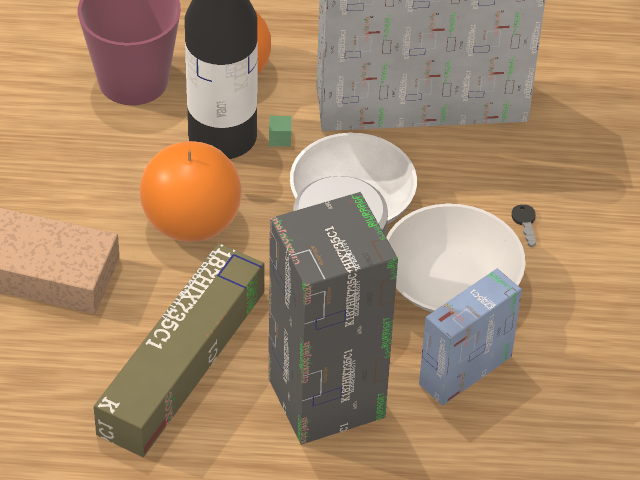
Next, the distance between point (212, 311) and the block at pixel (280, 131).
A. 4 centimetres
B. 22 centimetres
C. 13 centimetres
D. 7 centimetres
B.

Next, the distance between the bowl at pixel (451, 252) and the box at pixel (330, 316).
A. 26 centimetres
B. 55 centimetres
A.

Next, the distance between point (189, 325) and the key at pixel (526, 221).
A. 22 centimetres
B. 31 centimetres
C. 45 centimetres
B.

